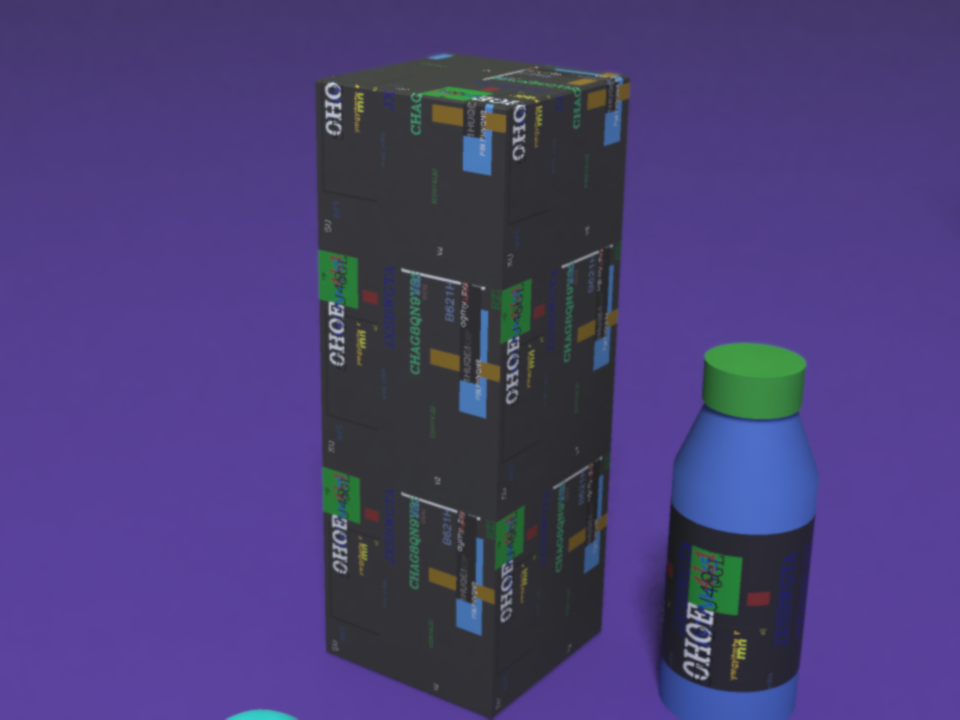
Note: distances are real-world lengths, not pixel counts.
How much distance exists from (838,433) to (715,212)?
405mm

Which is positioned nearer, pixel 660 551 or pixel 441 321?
pixel 441 321

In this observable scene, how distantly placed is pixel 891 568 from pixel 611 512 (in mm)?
112

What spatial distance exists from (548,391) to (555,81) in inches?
3.67

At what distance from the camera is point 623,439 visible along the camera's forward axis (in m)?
0.695

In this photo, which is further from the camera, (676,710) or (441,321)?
(676,710)

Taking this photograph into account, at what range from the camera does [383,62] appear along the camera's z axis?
1680mm

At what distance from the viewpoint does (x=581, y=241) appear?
0.463m

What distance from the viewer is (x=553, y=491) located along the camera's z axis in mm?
482

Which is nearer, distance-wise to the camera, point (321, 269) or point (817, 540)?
point (321, 269)

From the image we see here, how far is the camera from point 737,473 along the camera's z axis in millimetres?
449

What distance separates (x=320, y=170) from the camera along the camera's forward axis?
1.503 feet

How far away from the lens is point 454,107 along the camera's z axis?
1.389 ft

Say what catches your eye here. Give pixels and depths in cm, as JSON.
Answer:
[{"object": "box", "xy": [467, 366], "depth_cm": 44.6}]

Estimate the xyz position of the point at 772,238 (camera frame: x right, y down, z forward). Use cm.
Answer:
(19.6, -8.1, 102.3)

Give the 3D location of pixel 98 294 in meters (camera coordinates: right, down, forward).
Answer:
(-0.221, -0.038, 0.882)

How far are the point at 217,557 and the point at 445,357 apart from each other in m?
0.175

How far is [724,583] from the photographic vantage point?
459 millimetres
